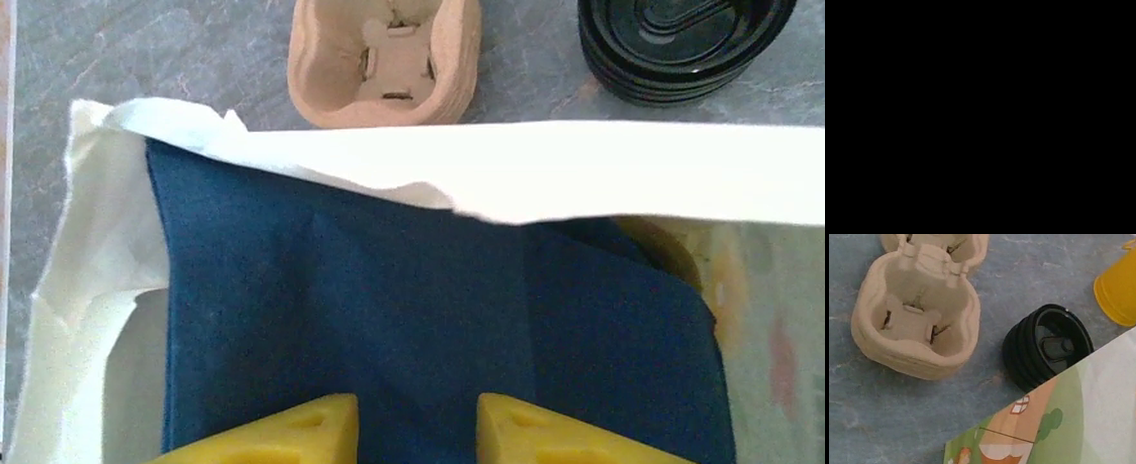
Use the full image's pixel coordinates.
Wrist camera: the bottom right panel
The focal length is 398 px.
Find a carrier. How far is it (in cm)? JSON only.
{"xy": [922, 295], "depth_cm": 37.9}
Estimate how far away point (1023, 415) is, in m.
0.261
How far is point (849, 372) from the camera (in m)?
0.352
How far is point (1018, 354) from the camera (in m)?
0.406
